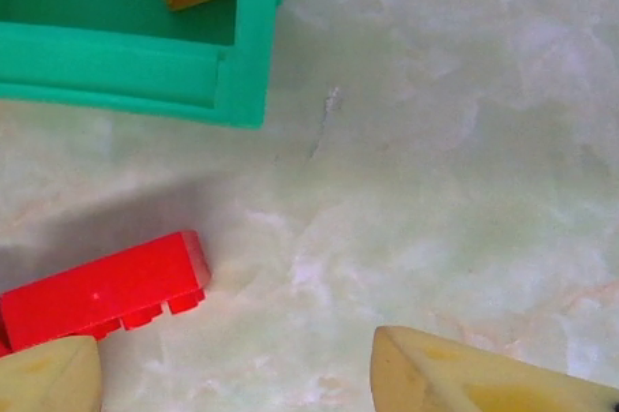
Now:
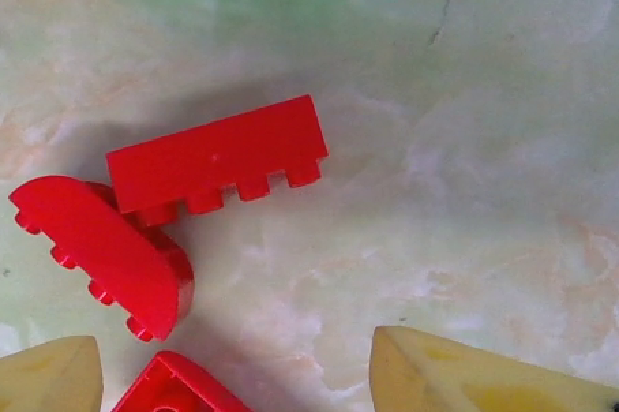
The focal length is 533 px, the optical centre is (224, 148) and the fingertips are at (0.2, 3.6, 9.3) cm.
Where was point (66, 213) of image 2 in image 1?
out of view
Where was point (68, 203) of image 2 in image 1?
out of view
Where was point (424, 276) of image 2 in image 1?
[314, 382]
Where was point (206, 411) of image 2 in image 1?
out of view
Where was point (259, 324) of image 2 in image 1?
out of view
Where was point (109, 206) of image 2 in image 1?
[3, 346]
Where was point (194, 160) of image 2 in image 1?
[77, 299]
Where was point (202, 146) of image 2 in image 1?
[84, 286]
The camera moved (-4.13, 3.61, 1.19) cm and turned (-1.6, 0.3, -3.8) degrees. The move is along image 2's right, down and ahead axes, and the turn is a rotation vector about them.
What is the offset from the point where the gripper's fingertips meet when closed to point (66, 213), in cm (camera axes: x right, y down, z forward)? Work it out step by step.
In image 1: out of view, so can't triangulate
Depth ~ 15.7 cm
Right of the camera = (x - centre x) * depth / focal length = (66 - 224) * 15.7 / 533 = -4.7 cm
Down from the camera = (y - centre y) * depth / focal length = (213 - 148) * 15.7 / 533 = 1.9 cm
Offset = (right, down, depth) - fingertips = (-4.7, 1.9, 15.7) - (0.2, 3.6, 9.3) = (-4.9, -1.7, 6.4) cm
Is that point where the fingertips would close? no
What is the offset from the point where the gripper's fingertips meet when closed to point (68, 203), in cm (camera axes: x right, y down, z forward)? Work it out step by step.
In image 1: out of view, so can't triangulate
Depth ~ 15.8 cm
Right of the camera = (x - centre x) * depth / focal length = (68 - 224) * 15.8 / 533 = -4.6 cm
Down from the camera = (y - centre y) * depth / focal length = (203 - 148) * 15.8 / 533 = 1.6 cm
Offset = (right, down, depth) - fingertips = (-4.6, 1.6, 15.8) - (0.2, 3.6, 9.3) = (-4.8, -2.0, 6.5) cm
Is that point where the fingertips would close? no
